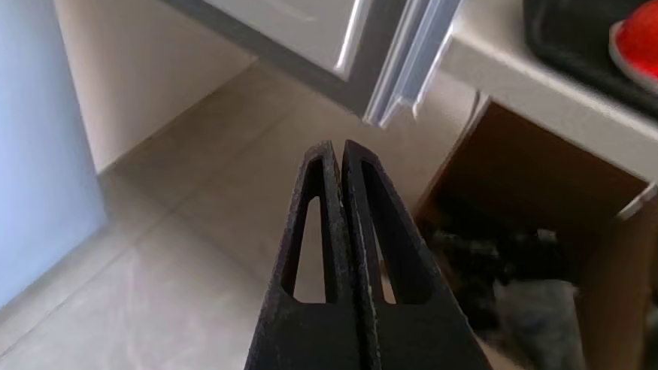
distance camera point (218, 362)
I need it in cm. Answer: 101.8 centimetres
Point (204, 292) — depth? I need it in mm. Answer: 1102 millimetres
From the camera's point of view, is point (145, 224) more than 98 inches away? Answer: nope
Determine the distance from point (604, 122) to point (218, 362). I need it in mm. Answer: 876 millimetres
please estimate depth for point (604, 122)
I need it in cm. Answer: 40.9 centimetres
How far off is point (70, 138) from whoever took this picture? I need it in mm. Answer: 872 millimetres
